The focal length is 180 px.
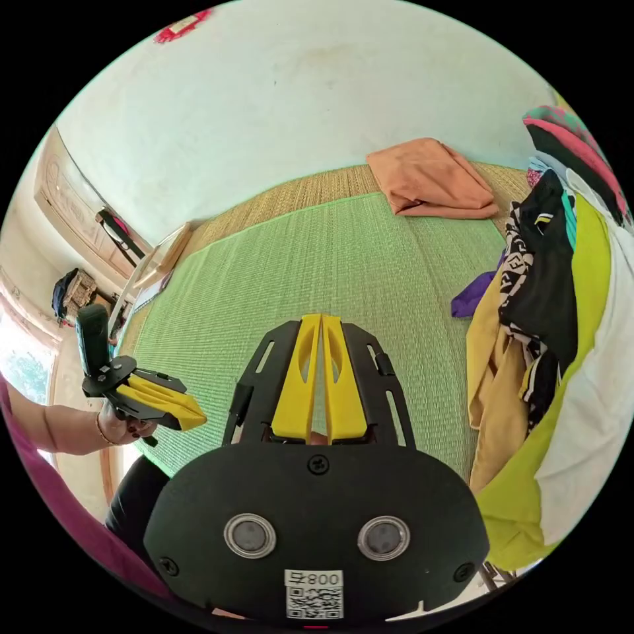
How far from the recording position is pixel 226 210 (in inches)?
27.23

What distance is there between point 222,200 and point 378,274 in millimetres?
784

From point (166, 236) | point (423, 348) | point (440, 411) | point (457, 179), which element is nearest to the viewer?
point (440, 411)

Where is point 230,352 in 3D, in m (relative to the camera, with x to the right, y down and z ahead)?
(-0.163, 0.057, 0.313)

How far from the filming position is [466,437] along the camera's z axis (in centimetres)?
14.8

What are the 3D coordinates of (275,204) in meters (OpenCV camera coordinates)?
(-0.146, -0.387, 0.534)

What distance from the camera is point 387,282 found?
278 millimetres

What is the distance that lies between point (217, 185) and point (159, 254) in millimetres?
459

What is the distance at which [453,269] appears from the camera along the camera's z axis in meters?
0.249

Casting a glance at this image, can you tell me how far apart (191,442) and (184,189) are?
95.0 cm

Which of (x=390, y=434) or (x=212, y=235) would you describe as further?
(x=212, y=235)

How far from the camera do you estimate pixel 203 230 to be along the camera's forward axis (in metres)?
0.690

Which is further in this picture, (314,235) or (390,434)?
(314,235)

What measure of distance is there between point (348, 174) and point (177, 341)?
715mm

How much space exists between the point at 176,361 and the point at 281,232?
1.352 ft

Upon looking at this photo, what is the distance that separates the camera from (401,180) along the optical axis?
0.965 ft

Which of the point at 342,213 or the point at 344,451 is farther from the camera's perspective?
the point at 342,213

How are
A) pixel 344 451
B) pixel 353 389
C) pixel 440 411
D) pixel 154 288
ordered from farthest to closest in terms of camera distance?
pixel 154 288
pixel 440 411
pixel 353 389
pixel 344 451

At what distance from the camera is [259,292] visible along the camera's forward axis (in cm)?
36.2

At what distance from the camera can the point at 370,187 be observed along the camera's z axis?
425mm

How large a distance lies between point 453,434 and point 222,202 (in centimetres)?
101.3

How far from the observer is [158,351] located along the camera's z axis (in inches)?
16.01

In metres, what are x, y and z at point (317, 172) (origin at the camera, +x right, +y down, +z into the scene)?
(-0.006, -0.555, 0.559)
